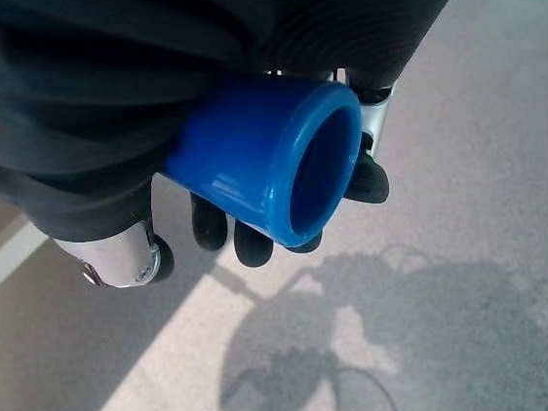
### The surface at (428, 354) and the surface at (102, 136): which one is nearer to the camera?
surface at (102, 136)

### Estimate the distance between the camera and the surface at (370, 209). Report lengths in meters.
0.471

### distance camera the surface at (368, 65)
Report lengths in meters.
0.099

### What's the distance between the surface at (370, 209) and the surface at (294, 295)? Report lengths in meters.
0.173

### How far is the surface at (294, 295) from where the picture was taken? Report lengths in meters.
0.420

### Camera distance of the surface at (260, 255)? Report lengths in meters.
0.133

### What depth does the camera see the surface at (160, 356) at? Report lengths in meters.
0.412

